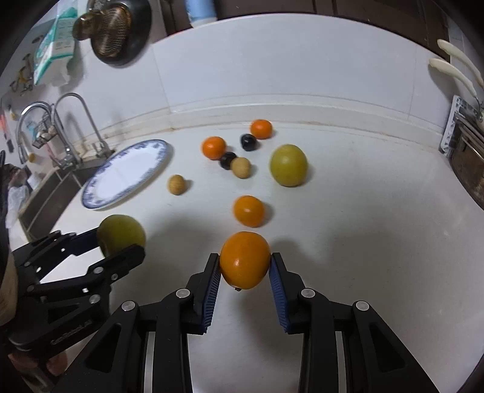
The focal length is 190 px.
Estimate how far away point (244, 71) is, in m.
0.310
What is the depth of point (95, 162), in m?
0.471
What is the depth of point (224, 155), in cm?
25.8
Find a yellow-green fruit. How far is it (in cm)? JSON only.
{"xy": [288, 160], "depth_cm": 20.2}
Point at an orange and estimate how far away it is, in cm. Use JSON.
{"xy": [246, 253], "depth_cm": 10.2}
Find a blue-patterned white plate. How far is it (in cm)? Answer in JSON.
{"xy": [126, 169], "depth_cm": 32.7}
